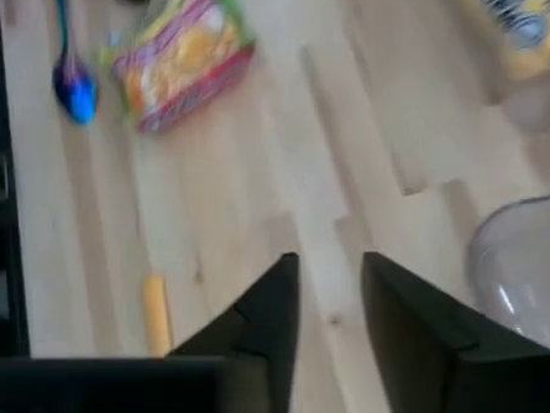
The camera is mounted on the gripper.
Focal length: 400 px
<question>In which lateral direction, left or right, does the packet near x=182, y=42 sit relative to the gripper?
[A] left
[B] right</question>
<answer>A</answer>
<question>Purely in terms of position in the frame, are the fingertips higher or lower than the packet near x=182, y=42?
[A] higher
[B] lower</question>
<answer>B</answer>
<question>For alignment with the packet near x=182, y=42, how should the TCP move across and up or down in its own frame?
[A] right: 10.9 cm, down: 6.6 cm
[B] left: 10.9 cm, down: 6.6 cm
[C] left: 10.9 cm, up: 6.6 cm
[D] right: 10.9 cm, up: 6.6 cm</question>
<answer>C</answer>
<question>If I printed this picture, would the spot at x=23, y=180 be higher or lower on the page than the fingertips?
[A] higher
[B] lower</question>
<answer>A</answer>
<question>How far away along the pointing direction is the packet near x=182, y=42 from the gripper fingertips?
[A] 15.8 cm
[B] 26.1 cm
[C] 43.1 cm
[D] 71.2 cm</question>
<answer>B</answer>
